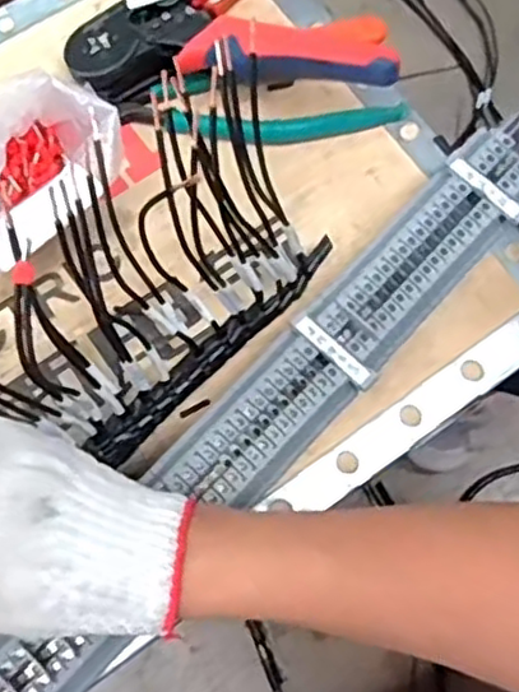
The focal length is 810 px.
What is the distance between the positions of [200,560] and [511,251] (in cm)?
25.0

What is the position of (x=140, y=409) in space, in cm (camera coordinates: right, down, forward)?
(-5.6, 3.0, 37.7)

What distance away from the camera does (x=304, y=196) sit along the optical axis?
1.419ft

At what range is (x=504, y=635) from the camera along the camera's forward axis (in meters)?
0.287

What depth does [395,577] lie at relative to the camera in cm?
28.6

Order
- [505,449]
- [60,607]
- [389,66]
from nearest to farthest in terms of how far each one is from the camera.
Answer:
[60,607] → [389,66] → [505,449]

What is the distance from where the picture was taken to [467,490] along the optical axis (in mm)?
803

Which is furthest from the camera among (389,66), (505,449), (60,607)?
(505,449)

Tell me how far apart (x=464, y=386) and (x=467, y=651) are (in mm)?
151

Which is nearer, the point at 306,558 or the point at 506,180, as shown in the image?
the point at 306,558

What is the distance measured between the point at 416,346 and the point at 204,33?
19.4 centimetres

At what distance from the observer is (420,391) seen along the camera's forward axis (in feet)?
1.350

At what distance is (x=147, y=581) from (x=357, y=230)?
0.747ft

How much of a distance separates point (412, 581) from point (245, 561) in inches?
2.27

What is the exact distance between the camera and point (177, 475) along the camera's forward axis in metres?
0.336

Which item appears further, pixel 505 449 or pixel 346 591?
pixel 505 449

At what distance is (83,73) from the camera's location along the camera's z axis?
0.419 m

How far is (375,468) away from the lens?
394mm

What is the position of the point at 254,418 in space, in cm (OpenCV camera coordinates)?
(-0.3, 3.1, 34.7)

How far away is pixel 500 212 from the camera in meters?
0.388

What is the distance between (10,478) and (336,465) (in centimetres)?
17.2

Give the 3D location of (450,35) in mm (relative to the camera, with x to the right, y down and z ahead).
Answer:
(231, -378, 982)

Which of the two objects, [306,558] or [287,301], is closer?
[306,558]
